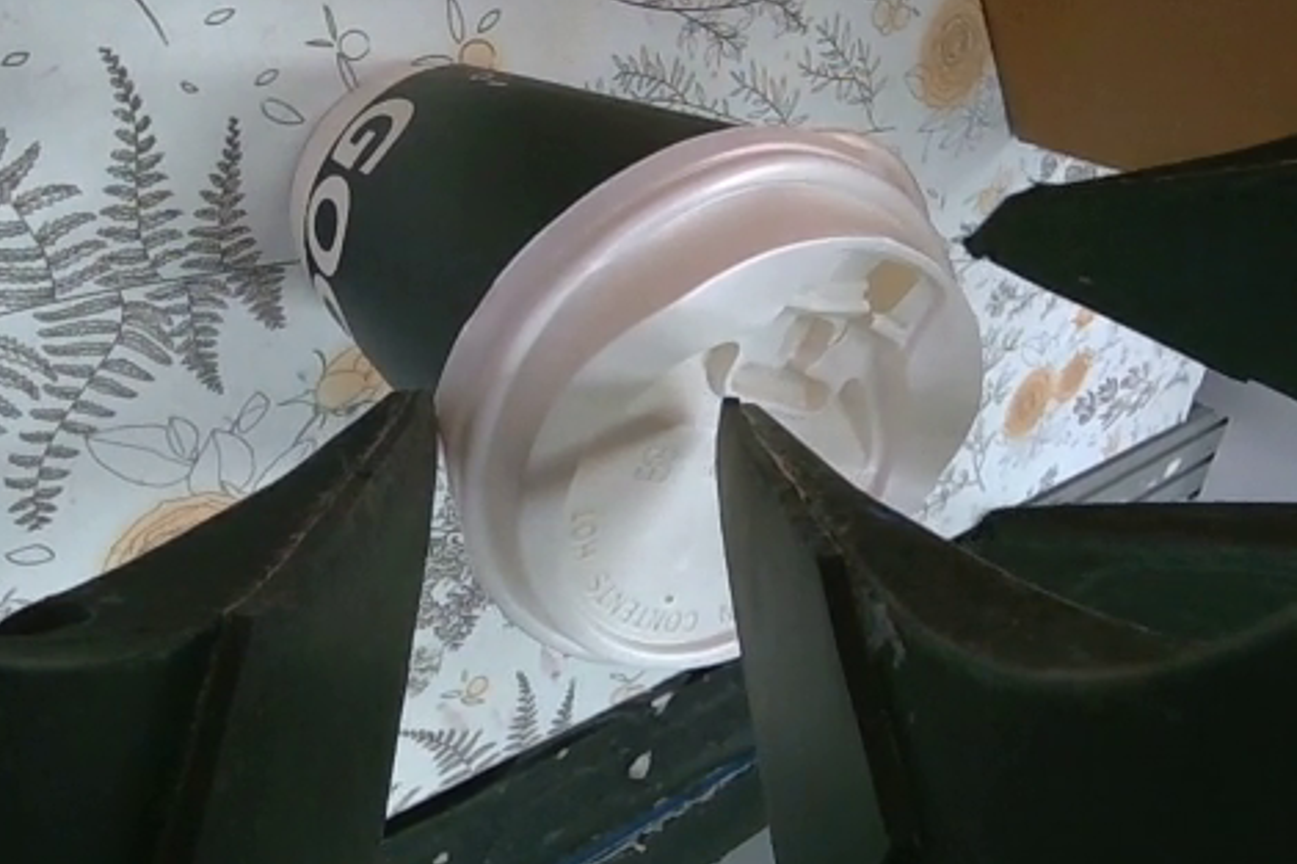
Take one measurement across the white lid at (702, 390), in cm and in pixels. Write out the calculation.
Physical size ~ 8.2 cm
Endpoints: (478, 569), (923, 216)
Size in the image = sqrt((923 - 478)**2 + (569 - 216)**2) = 568 px
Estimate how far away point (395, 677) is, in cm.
11.9
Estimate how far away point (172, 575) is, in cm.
8.3
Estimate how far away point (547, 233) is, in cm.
14.4
